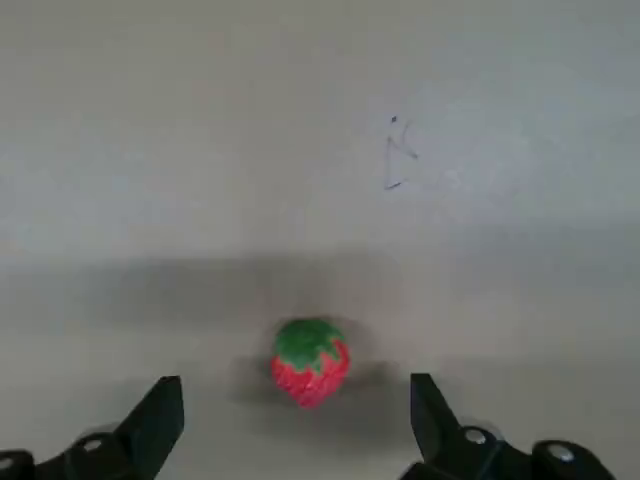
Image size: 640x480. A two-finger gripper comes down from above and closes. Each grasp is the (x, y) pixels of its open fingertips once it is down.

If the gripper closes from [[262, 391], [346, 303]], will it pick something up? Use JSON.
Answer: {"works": true}

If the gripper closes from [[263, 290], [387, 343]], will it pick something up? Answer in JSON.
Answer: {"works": false, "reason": "slips"}

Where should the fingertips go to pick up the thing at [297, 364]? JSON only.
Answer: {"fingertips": [[251, 339], [373, 368]]}

